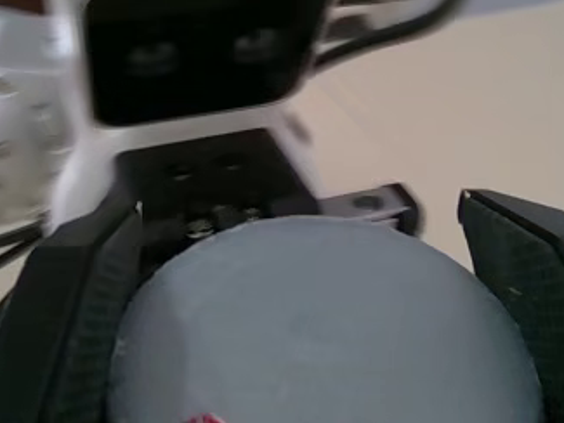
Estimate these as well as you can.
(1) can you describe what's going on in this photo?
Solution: a big smooth grey rounded object fills the bottom of the view, with a dark gripper finger on each side of it. behind it is some blurry white and black equipment with a dark cable, next to a plain pale beige surface.
(2) Compared with the spot at (200, 155), is the spot at (163, 299) farther from the camera? Return a boolean.
Solution: false
(3) Tell me whether the spot at (134, 361) is closer to the camera than the spot at (474, 210). Return a boolean.
Solution: true
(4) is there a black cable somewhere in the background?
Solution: yes, a dark cable runs near the top of the photo.
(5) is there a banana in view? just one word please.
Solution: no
